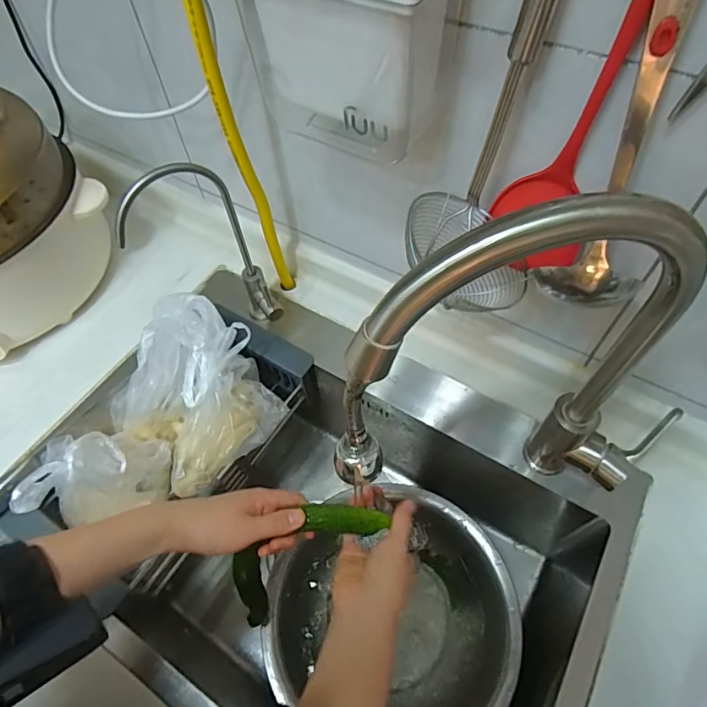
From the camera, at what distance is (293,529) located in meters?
0.433

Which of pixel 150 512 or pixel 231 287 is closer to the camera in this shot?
pixel 150 512

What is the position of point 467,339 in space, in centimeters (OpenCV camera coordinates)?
(14.5, -1.8, 60.7)

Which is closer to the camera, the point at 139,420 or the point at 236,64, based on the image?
the point at 236,64

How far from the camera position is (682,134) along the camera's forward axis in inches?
13.07

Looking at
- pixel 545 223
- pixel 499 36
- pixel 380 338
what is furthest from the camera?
pixel 499 36

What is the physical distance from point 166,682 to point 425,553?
0.337 metres

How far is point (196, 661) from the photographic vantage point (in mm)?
620

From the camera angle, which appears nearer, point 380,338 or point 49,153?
point 380,338

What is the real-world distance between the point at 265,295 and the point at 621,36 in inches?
17.35

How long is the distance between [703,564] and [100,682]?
612mm

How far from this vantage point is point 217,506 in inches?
16.86

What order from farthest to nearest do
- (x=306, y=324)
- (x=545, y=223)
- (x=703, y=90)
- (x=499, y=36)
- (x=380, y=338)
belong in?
1. (x=306, y=324)
2. (x=499, y=36)
3. (x=703, y=90)
4. (x=380, y=338)
5. (x=545, y=223)

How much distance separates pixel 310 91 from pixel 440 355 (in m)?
0.354

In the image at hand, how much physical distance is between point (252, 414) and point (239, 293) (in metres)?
0.211

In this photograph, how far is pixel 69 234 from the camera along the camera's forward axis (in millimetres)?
624

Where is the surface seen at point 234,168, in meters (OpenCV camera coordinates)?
(-0.168, -0.261, 0.670)

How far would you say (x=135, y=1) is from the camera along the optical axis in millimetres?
543

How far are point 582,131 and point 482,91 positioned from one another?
0.098 m

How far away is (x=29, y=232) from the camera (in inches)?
22.67

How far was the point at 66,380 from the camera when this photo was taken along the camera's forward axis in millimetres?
641

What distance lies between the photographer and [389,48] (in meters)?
0.312

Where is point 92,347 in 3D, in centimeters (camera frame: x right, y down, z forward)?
(-36.4, -0.9, 66.7)
